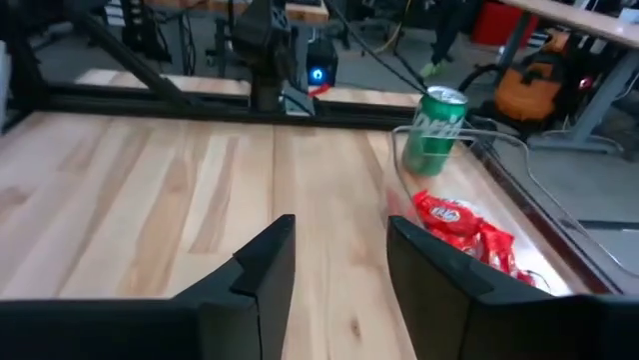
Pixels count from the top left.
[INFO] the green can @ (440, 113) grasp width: 2.4 inches
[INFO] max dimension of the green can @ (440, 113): 5.0 inches
